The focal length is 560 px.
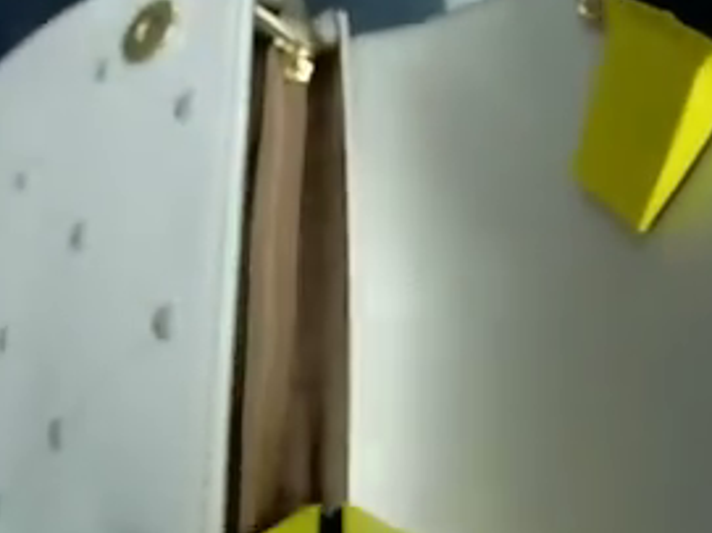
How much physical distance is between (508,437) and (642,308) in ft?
0.136

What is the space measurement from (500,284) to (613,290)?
28 millimetres

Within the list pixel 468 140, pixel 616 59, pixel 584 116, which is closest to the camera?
pixel 616 59

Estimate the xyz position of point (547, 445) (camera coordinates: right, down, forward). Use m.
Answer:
(0.041, 0.038, 0.111)

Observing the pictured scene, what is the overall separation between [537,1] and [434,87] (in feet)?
0.121

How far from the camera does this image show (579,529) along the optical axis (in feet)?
0.332

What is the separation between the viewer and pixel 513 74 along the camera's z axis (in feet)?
0.420

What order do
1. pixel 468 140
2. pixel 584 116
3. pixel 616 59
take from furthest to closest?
1. pixel 468 140
2. pixel 584 116
3. pixel 616 59

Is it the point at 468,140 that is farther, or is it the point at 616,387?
the point at 468,140

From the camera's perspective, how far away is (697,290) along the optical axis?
0.092m

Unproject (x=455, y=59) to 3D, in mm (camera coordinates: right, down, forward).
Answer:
(27, -56, 142)

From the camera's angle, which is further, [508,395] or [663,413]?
[508,395]

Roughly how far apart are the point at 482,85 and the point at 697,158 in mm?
59

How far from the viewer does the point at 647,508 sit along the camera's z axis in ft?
0.297

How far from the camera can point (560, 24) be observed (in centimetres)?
11.8

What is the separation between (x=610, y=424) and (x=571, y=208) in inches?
1.81

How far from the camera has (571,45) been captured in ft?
0.380

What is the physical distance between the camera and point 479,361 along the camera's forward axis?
12.7 centimetres

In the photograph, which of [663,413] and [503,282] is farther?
[503,282]

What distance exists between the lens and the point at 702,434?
0.281 feet

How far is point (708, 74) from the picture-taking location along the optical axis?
77mm

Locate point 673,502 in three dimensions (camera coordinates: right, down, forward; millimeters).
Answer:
(61, 43, 87)

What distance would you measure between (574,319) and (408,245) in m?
0.049
